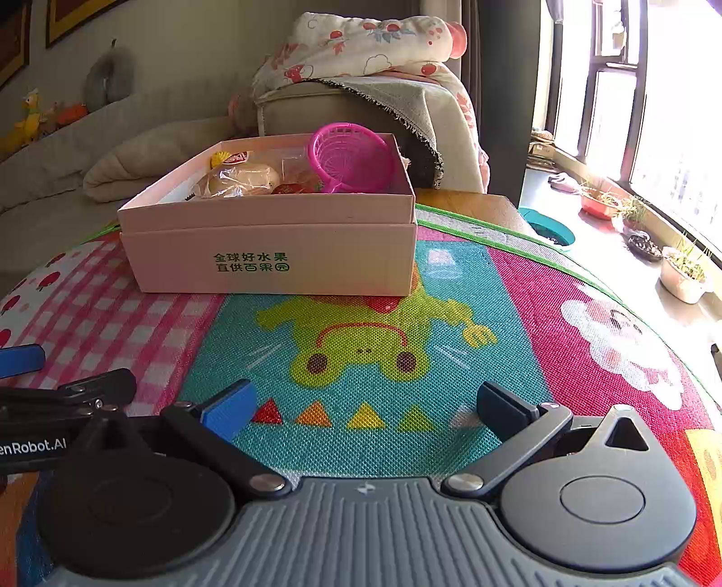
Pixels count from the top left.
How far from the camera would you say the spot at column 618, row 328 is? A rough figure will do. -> 7 in
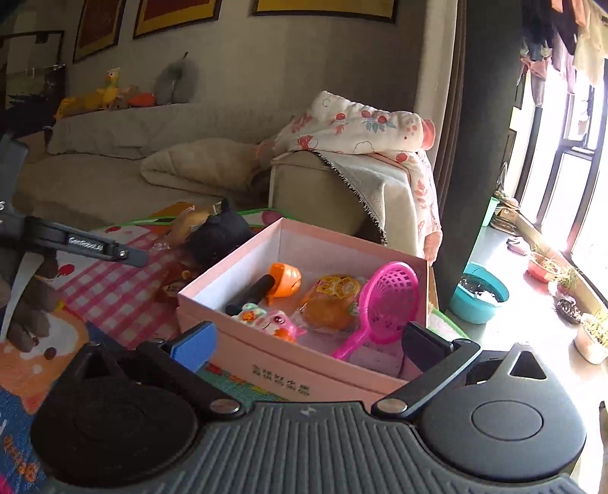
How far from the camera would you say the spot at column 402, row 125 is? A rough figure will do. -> 19 in
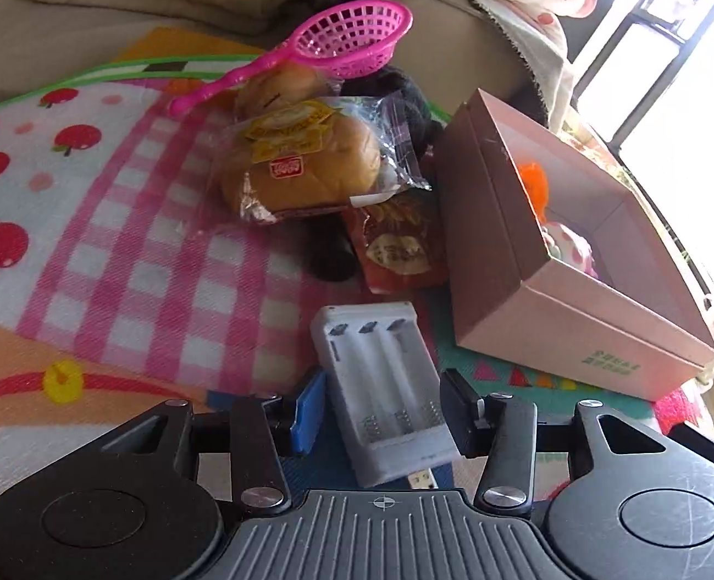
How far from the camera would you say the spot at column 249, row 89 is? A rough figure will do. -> 9 in
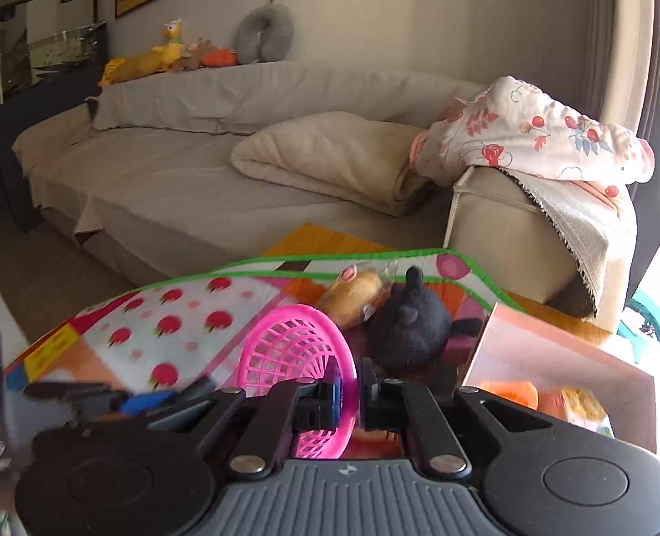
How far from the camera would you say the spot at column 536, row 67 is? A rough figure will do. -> 32 in
